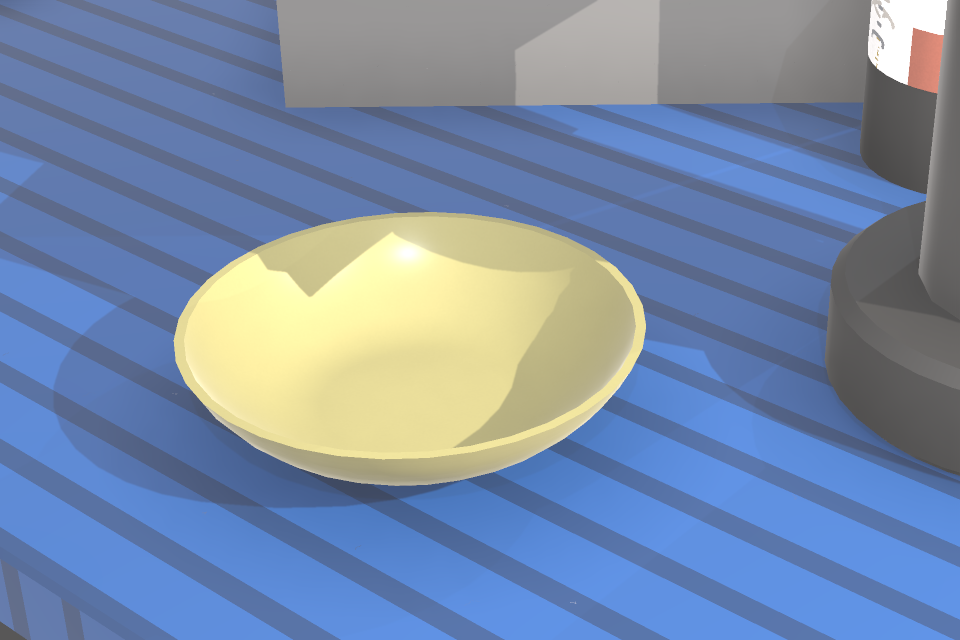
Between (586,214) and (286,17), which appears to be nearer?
(586,214)

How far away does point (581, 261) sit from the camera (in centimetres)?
59.7

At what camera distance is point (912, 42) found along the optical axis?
0.670 meters

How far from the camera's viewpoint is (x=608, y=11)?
745 millimetres

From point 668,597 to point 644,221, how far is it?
0.208 metres

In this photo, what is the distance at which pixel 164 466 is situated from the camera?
22.04 inches

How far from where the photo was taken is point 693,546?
521mm

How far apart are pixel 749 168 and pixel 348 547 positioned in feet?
0.860

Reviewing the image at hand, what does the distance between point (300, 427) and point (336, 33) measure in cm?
23.5

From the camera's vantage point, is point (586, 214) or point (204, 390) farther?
point (586, 214)

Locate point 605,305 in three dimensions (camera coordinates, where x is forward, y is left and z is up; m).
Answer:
(0.583, -0.038, 0.004)

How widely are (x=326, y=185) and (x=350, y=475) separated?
216mm

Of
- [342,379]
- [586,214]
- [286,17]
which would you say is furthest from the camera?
[286,17]

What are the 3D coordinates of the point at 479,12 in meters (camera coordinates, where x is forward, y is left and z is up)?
(0.747, 0.000, 0.120)

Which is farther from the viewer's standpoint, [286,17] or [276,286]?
[286,17]

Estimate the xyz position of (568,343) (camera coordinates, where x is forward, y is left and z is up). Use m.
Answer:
(0.589, -0.027, -0.007)

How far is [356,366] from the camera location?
0.596 m

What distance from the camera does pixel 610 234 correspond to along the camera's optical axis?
0.673 meters

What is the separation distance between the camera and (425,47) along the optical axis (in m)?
0.755

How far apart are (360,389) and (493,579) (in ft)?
0.317

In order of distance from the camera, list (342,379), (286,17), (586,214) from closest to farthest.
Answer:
(342,379)
(586,214)
(286,17)

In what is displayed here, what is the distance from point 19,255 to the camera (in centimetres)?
67.1

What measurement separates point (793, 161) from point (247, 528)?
28.5 centimetres
